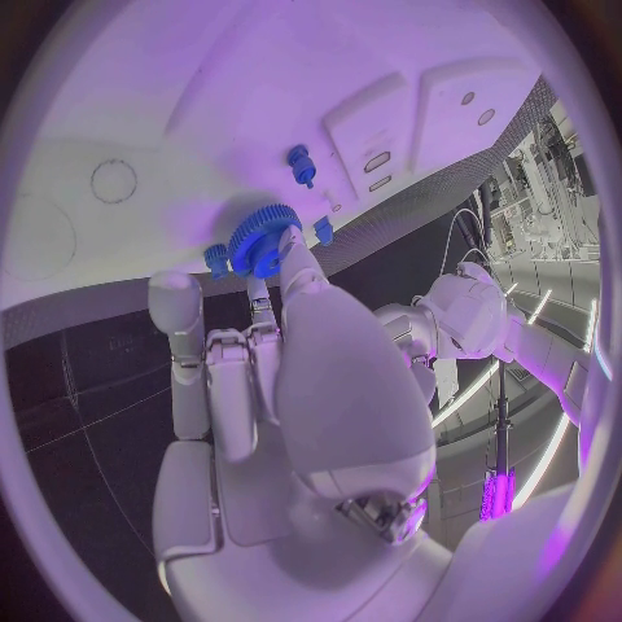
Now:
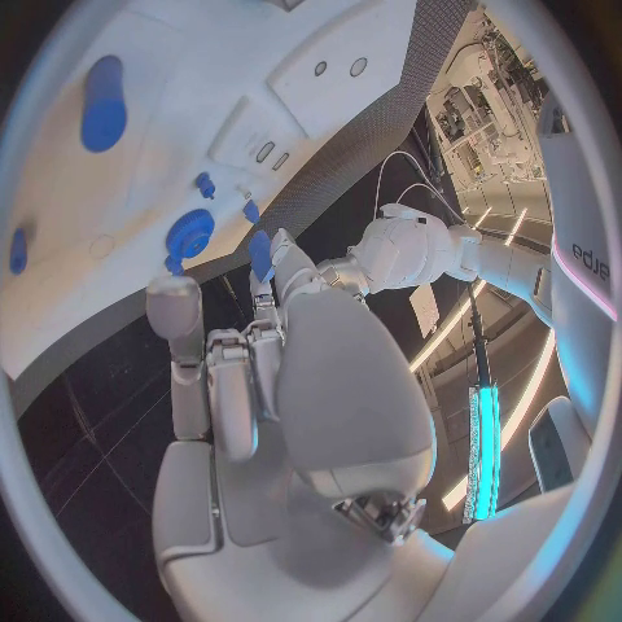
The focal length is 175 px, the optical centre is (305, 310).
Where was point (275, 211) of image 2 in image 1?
[335, 240]
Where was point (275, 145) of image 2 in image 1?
[389, 159]
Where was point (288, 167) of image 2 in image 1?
[380, 193]
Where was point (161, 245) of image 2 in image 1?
[209, 225]
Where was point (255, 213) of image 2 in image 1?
[330, 233]
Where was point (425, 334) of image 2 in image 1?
[442, 404]
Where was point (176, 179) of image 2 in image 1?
[272, 129]
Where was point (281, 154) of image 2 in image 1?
[385, 175]
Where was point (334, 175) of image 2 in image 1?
[398, 221]
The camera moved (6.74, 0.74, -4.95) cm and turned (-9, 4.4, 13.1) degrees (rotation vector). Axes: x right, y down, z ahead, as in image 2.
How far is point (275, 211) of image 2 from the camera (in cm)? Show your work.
Same point in image 1: (335, 240)
Lens distortion: too large to triangulate
Depth by eye ≈ 34.9 cm
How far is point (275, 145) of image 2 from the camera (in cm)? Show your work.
Same point in image 1: (389, 159)
Lens distortion: too large to triangulate
Depth by eye ≈ 15.6 cm
